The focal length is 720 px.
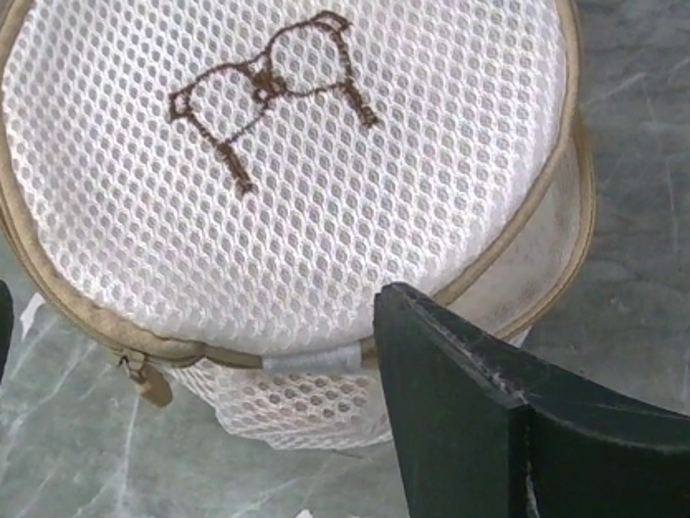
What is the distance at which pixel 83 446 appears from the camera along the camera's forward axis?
32.1 cm

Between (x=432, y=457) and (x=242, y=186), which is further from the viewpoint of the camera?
(x=242, y=186)

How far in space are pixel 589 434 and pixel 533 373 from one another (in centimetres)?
2.6

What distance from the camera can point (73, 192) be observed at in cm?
18.4

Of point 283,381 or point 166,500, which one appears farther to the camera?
point 166,500

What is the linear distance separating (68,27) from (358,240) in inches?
4.30

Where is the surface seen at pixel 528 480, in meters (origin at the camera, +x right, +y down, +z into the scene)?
(0.019, 0.023, 0.082)

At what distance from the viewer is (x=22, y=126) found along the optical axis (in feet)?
0.619

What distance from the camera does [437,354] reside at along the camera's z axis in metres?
0.111

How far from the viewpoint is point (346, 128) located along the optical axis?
0.192 m

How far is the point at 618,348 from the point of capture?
0.852 ft

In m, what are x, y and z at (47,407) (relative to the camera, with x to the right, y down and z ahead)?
(-0.143, 0.072, 0.333)

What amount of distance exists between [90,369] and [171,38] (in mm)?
188

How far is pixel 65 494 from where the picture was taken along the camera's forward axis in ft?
1.041

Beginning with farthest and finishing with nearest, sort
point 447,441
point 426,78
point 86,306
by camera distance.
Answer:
1. point 426,78
2. point 86,306
3. point 447,441

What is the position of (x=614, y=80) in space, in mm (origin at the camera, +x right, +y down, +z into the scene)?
(99, -67, 283)

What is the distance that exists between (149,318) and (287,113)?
2.62 inches

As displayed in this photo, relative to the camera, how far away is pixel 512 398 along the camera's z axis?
0.292 ft

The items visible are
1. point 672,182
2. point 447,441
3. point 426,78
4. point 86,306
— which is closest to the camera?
point 447,441

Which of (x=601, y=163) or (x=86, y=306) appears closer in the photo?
(x=86, y=306)

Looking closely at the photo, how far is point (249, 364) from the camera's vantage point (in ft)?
0.582

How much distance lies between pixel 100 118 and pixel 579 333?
0.578ft

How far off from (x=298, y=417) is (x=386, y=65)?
100mm
